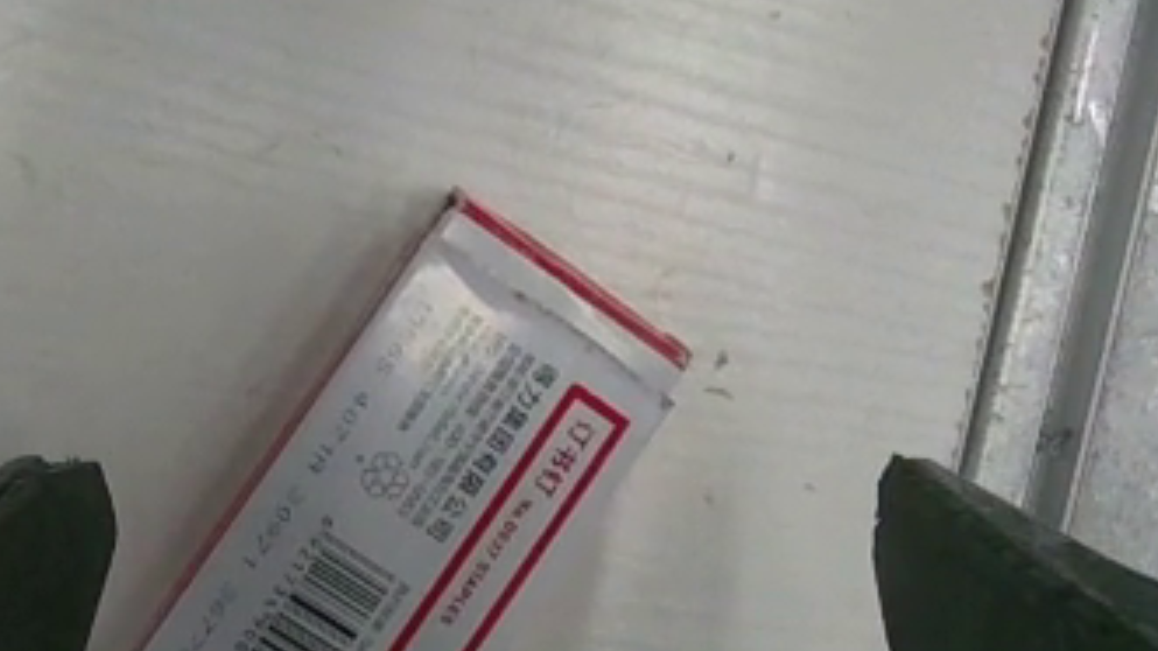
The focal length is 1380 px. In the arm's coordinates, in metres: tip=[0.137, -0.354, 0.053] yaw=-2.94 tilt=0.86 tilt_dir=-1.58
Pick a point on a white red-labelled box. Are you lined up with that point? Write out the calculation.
White red-labelled box: pixel (330, 635)
Spot straight below the gripper: (437, 463)
Error right in the image ≈ -0.013 m
Error up in the image ≈ -0.021 m
Image right, in the arm's axes = (cos(yaw), sin(yaw)) = (cos(-2.94), sin(-2.94)) = (-0.980, -0.200)
Image up, in the arm's axes = (-sin(yaw), cos(yaw)) = (0.200, -0.980)
Move = error right * image right + error up * image up = -0.013 * (-0.980, -0.200) + (-0.021) * (0.200, -0.980) = (0.009, 0.023) m
Target = tip + move = (0.137, -0.354) + (0.009, 0.023) = (0.146, -0.331) m
Distance to move = sqrt(0.009^2 + 0.023^2) = 0.025 m
Lined up (within 0.02 m)? 0.025 >= 0.02, so no
